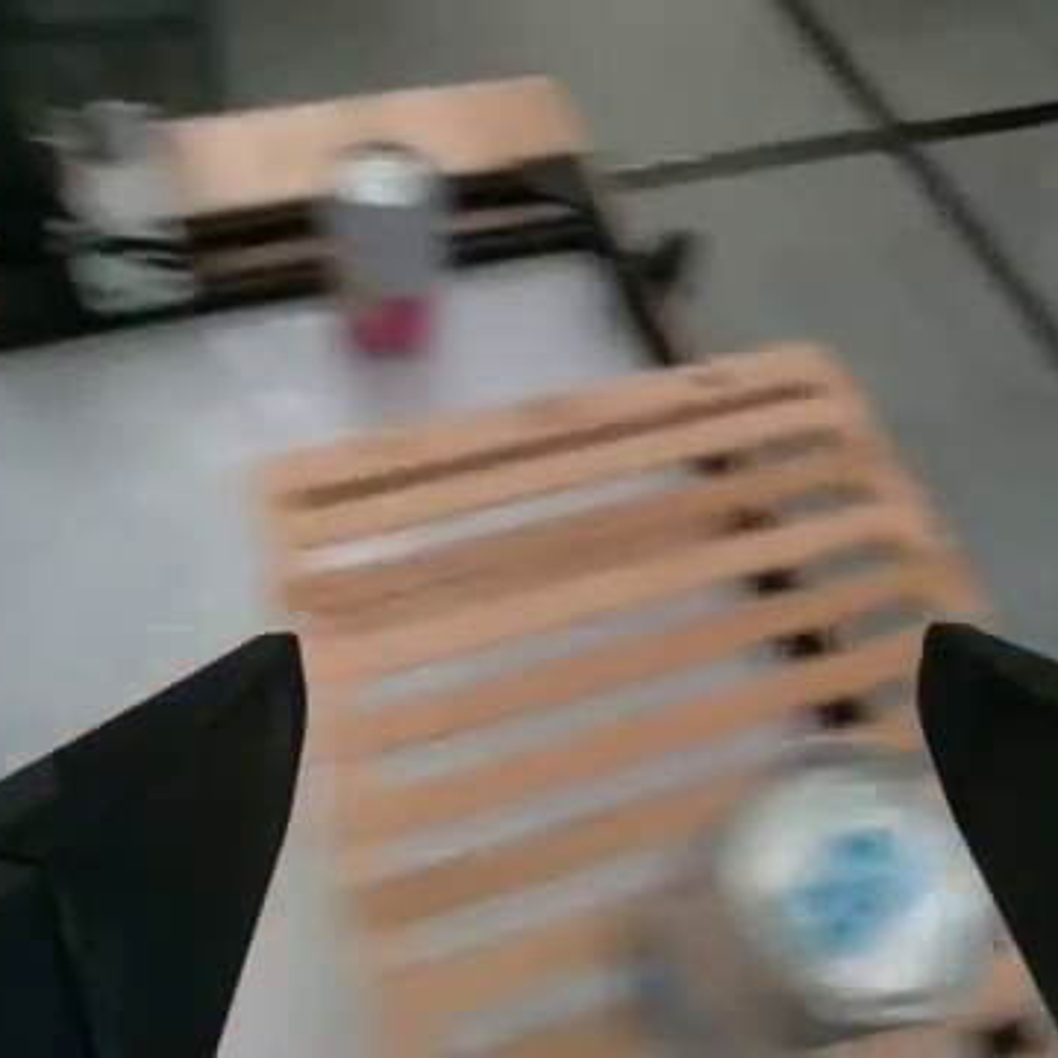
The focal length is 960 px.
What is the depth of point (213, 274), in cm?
61.9
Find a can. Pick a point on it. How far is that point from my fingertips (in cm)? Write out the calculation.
Where the fingertips would meet: at (612, 693), depth ~ 10.9 cm
Can: at (383, 210), depth ~ 51.2 cm
Forward = object depth - fingertip depth = 51.2 - 10.9 = 40.3 cm
Right of the fingertips ~ -8.3 cm
Down from the fingertips ~ -19.0 cm
Distance = sqrt(forward**2 + right**2 + down**2) = sqrt(40.3**2 + (-8.3)**2 + (-19.0)**2) = 45.3 cm
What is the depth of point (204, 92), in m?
1.81
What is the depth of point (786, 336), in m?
1.71
